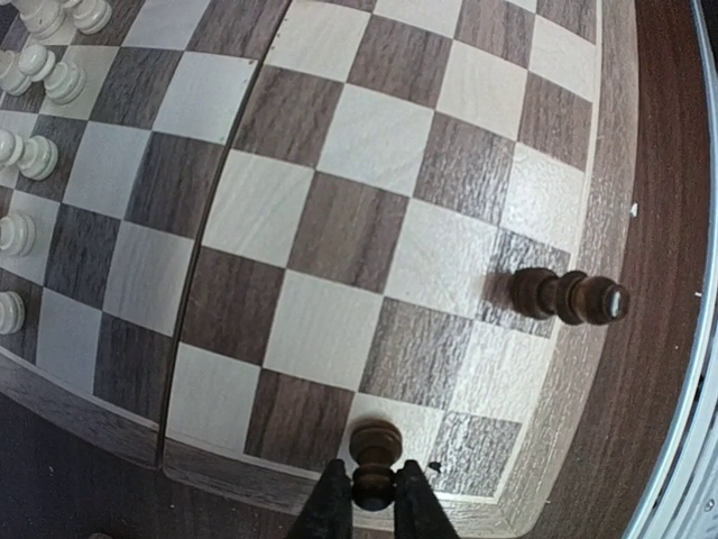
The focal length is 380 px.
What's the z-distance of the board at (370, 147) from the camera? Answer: about 11.0 cm
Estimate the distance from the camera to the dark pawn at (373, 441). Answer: about 10.4 cm
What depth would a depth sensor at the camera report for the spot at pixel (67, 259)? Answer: about 10.1 cm
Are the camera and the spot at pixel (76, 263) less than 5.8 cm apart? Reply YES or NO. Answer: NO
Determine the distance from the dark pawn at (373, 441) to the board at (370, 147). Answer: about 8.7 cm
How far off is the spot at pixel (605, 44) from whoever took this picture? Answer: about 11.8 cm
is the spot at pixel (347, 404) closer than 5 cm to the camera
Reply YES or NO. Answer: NO
